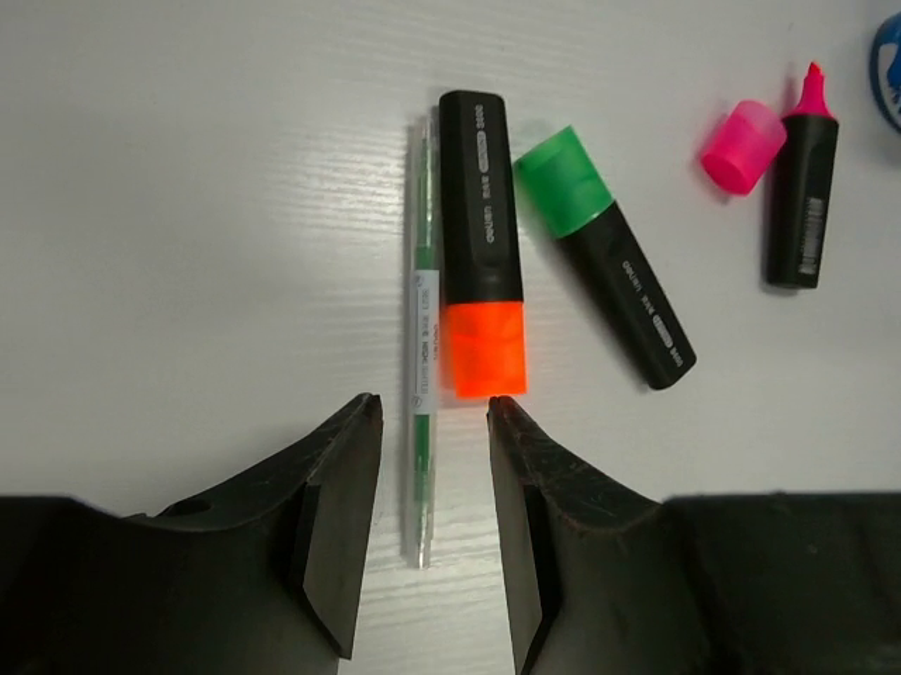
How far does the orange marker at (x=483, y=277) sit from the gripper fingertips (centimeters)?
5.4 cm
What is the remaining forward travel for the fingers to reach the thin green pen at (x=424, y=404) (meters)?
0.022 m
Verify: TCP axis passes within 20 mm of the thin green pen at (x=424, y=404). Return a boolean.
false
